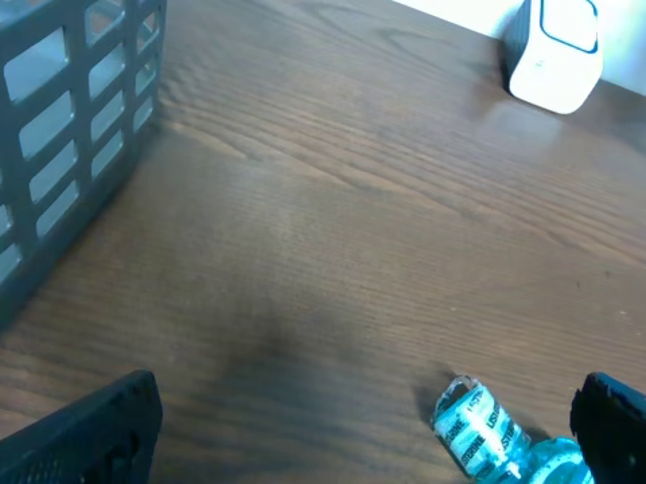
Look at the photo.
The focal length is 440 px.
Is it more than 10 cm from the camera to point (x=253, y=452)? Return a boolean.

True

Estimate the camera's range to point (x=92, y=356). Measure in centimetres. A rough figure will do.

20 cm.

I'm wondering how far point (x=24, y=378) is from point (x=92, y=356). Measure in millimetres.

24 mm.

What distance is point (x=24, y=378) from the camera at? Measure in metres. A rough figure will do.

0.19 m.

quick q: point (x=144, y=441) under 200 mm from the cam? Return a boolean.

True

